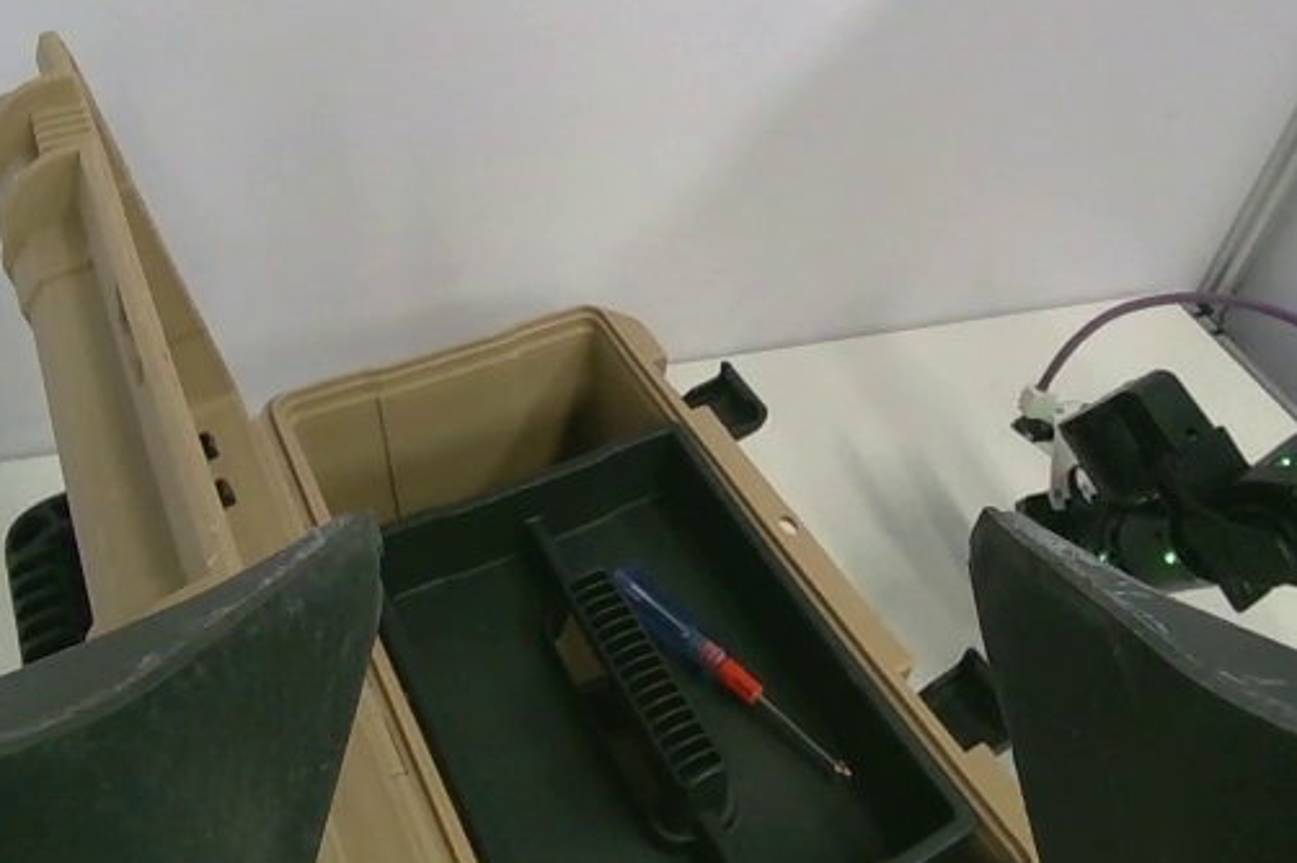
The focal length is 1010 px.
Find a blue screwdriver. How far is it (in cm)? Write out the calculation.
Position in the image: (683, 636)
Edge pixels: (612, 577), (842, 777)
Span in pixels = √((842 - 612)² + (777 - 577)²) = 305 px
True span ≈ 16.3 cm
Distance = focal length × true span / span in pixels = 1010 × 16.3 / 305 = 54.0 cm
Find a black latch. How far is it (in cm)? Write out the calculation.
Position in the image: (727, 396)
Edge pixels: (706, 379), (751, 433)
Span in pixels = √((751 - 706)² + (433 - 379)²) = 70 px
True span ≈ 4.9 cm
Distance = focal length × true span / span in pixels = 1010 × 4.9 / 70 = 70.7 cm
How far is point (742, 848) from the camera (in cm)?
47.8
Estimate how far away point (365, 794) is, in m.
0.42
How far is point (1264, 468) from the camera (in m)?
0.49
